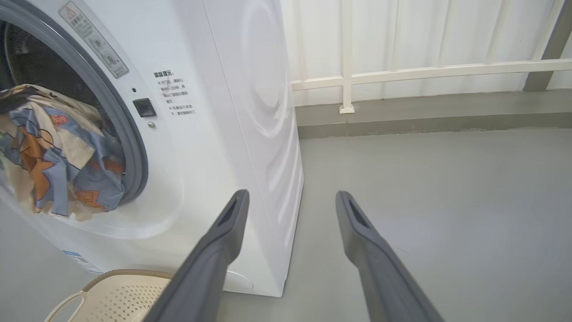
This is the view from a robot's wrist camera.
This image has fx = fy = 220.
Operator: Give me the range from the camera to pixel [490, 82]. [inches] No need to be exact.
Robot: 37
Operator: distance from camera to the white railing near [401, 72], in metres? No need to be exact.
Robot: 0.90
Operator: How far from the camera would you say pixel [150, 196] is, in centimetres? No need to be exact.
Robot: 35
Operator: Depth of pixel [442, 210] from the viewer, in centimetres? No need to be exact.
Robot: 59
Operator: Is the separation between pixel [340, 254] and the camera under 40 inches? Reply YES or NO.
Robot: YES
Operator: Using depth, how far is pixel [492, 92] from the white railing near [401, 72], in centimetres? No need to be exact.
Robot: 49
